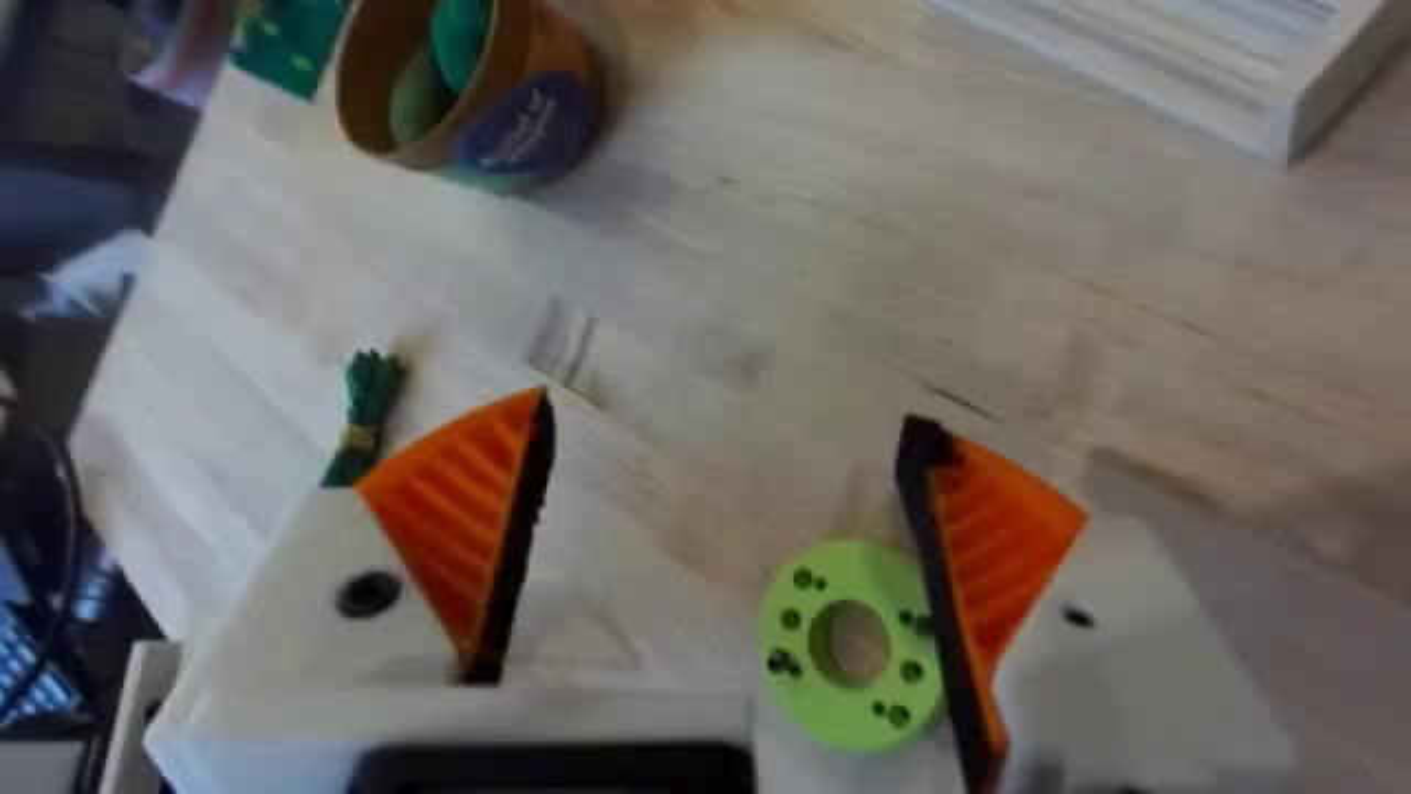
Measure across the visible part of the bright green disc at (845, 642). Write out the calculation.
Real span: about 8.6 cm
Opposite edges: (827, 543), (865, 751)
Span in the image = sqrt((865 - 827)^2 + (751 - 543)^2) = 211 px
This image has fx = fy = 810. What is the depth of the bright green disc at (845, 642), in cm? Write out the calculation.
Depth = focal length * real span / span in the image = 810 * 8.6 / 211 = 33.0 cm
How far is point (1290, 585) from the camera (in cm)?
28.4
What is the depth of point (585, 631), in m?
0.439
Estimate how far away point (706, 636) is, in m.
0.401
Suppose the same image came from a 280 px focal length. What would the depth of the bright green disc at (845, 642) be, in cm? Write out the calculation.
Depth = focal length * real span / span in the image = 280 * 8.6 / 211 = 11.4 cm
